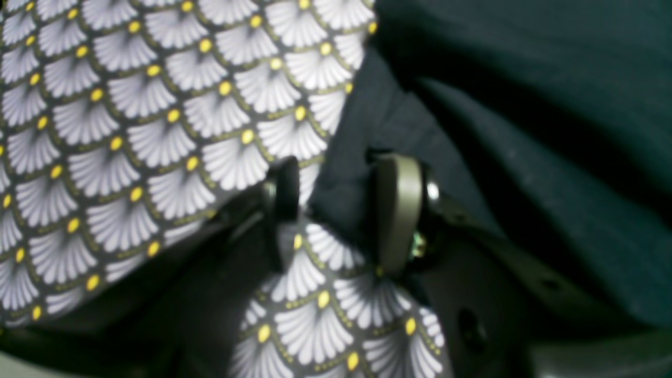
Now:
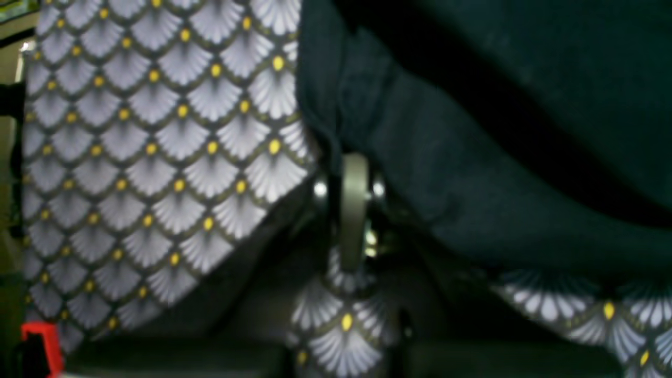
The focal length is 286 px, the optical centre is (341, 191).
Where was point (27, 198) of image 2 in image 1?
out of view
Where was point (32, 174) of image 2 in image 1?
out of view
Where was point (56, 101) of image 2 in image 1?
out of view
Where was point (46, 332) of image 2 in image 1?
out of view
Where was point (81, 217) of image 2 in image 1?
out of view
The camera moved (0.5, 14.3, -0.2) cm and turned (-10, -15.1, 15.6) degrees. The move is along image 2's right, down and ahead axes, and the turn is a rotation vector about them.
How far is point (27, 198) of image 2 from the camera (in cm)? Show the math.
In image 1: out of view, so can't triangulate
Depth: about 17.9 cm
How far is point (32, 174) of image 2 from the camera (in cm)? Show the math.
In image 1: out of view, so can't triangulate
Depth: about 17.8 cm
